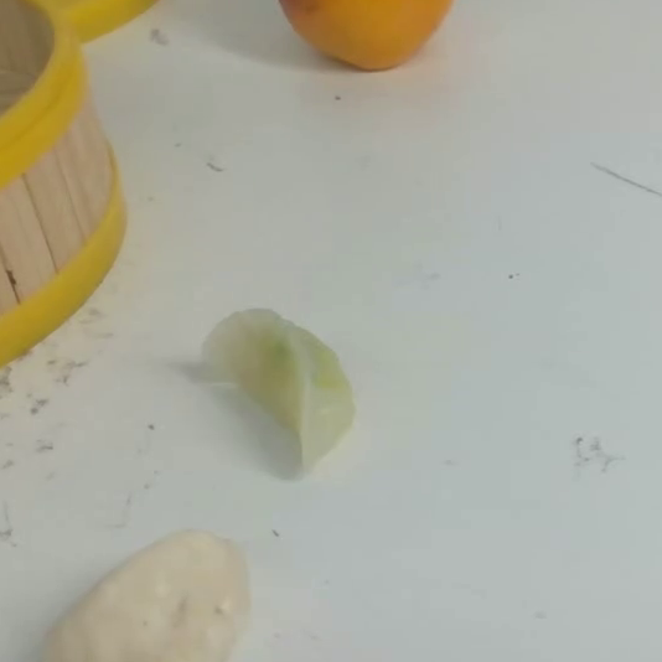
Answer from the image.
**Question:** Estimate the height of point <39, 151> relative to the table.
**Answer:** ~5.6 cm.

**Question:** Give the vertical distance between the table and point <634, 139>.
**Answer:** ~0.0 cm.

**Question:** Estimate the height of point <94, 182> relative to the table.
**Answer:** ~3.2 cm.

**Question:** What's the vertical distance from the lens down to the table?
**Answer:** ~21.6 cm.

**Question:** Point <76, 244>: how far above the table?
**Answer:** ~2.0 cm.

